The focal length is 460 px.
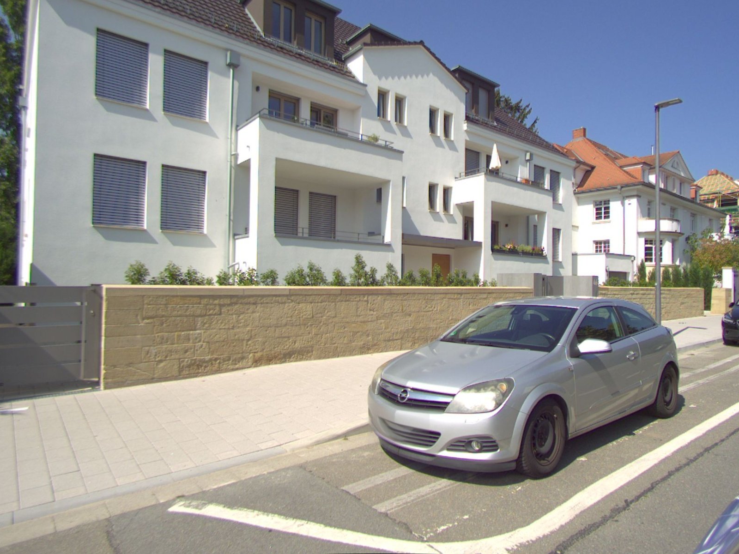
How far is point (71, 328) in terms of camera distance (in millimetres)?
6008

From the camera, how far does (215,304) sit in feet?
22.9

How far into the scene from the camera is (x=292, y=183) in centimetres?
1493

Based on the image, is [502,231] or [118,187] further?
[502,231]

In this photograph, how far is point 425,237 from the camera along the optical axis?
15850 millimetres

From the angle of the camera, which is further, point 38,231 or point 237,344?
point 38,231

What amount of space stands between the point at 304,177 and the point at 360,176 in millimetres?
1850

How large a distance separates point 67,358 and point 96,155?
711 centimetres

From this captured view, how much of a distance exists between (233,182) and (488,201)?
32.1ft

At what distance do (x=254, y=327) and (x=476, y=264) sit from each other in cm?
1232

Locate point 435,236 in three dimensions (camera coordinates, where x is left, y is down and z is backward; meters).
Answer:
(-2.64, -1.57, -18.22)

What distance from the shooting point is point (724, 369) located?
825 cm

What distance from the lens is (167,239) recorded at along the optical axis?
12.2 m

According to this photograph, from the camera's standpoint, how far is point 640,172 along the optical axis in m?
35.0

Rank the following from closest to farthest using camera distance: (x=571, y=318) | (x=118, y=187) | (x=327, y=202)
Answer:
(x=571, y=318), (x=118, y=187), (x=327, y=202)

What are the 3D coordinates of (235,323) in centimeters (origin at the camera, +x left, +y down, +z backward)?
(207, 69, -715)

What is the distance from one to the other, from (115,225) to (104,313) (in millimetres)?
6269

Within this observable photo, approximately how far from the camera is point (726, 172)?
178ft

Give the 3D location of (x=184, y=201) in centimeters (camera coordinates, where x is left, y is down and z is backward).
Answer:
(502, -198, -1255)

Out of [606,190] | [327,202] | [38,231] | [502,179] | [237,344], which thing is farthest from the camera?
[606,190]

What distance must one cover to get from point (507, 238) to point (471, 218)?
2.58 metres

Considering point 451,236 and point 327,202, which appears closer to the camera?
point 327,202

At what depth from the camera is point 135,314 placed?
20.7ft
